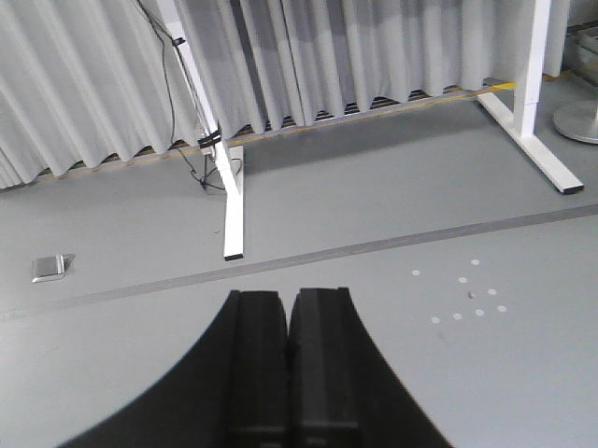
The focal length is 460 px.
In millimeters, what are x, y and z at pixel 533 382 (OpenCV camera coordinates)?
(518, 378, 980)

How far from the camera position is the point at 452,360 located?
1056 millimetres

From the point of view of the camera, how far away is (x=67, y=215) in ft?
6.14

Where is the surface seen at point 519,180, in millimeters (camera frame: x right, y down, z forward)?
(744, -75, 1491)

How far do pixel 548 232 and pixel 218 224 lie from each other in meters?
1.03

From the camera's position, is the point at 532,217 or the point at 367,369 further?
the point at 532,217

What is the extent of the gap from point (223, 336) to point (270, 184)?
1.66 metres

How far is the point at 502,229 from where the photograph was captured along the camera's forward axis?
1.34 meters

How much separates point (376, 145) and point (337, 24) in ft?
1.62

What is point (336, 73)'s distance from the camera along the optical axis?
6.206 ft

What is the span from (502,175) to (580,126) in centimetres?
36.9

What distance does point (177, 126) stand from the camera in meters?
2.07

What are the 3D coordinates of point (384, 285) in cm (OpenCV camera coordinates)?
(26.2, 22.4, 126.6)

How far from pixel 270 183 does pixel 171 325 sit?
26.90 inches

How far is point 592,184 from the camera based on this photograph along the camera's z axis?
4.634ft

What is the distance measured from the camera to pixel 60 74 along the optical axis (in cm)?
189.4

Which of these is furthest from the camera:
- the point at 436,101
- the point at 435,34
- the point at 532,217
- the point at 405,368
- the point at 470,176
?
the point at 436,101

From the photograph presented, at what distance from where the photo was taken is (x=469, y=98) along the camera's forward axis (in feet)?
6.44

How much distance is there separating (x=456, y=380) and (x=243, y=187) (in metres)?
1.04

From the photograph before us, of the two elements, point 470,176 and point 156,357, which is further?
point 470,176

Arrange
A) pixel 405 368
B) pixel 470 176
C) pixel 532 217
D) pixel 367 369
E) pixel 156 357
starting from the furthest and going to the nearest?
pixel 470 176 → pixel 532 217 → pixel 156 357 → pixel 405 368 → pixel 367 369

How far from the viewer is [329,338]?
11.0 cm

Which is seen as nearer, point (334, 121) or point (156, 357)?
point (156, 357)
